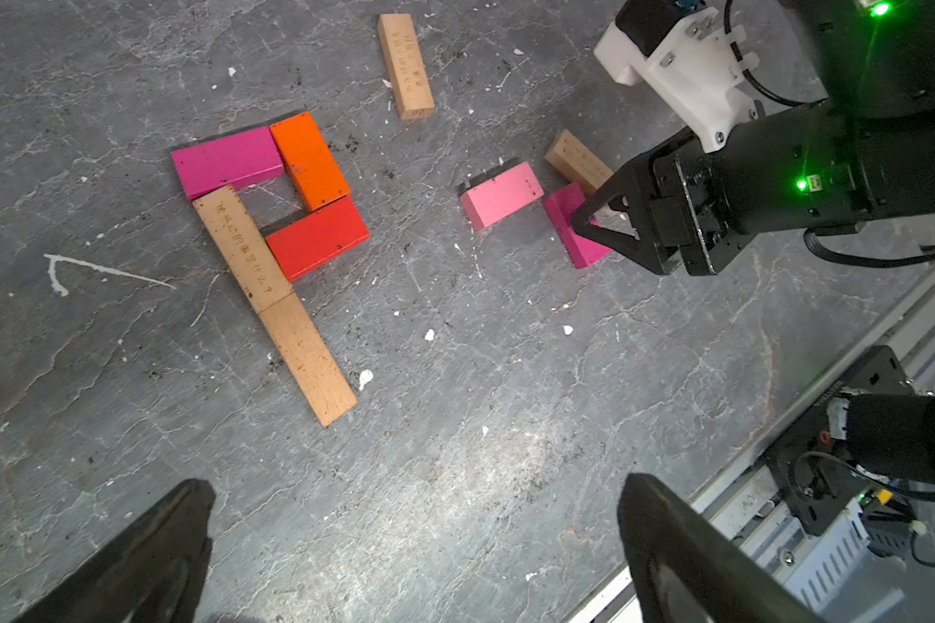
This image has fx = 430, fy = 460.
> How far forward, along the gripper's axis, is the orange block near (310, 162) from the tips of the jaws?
around 22.1 cm
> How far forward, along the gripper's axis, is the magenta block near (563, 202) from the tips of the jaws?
around 26.0 cm
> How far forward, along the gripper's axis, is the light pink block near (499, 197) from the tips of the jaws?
around 24.6 cm
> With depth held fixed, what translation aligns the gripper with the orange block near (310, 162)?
7.1 cm left / 1.6 cm up
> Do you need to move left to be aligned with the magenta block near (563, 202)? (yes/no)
no
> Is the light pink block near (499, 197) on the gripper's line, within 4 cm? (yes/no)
no
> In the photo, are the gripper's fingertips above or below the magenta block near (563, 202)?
below
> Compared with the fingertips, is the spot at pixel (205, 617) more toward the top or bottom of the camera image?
bottom
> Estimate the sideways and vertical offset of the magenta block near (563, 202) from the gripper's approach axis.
11.4 cm right / 2.4 cm down
